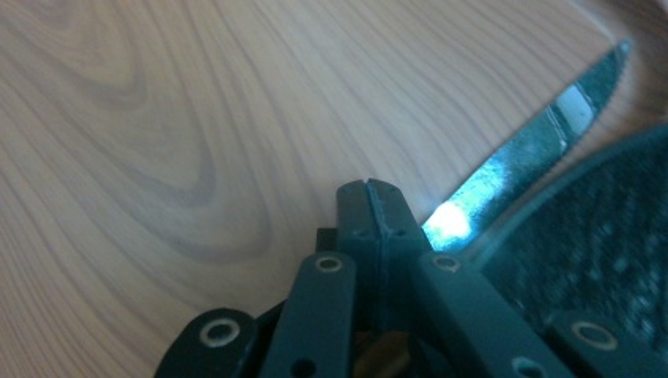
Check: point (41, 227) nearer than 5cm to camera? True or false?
false
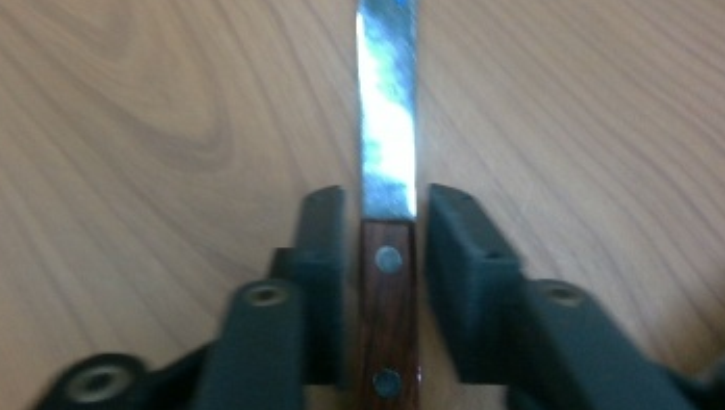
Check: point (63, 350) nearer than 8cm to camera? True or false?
false
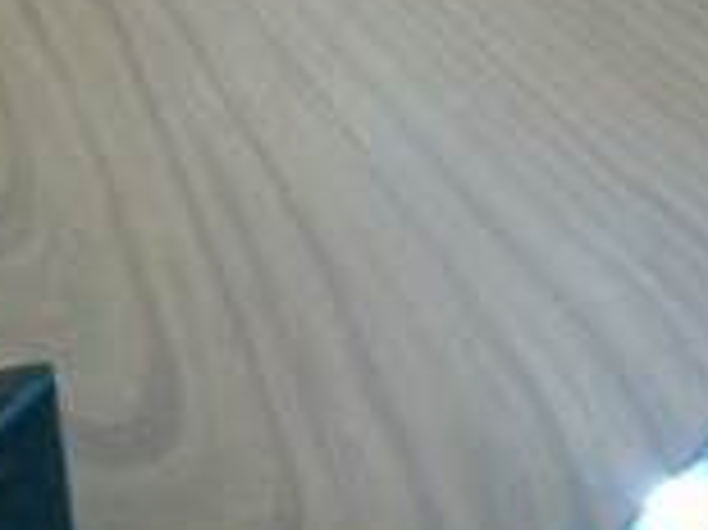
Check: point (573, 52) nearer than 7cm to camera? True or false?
false
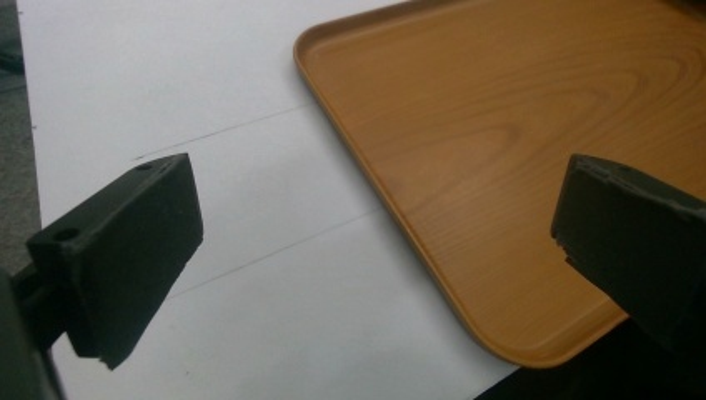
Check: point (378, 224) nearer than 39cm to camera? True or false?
true
